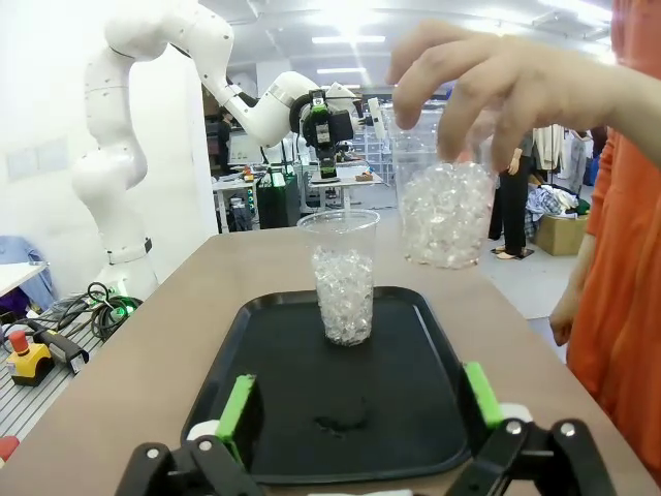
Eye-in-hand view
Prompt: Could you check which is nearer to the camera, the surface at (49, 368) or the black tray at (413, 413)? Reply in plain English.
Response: Of the surface at (49, 368) and the black tray at (413, 413), the shallower in depth is the black tray at (413, 413).

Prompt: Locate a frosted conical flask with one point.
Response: I can't find the frosted conical flask in this picture.

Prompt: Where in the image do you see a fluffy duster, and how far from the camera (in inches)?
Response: This image doesn't seem to have a fluffy duster in it.

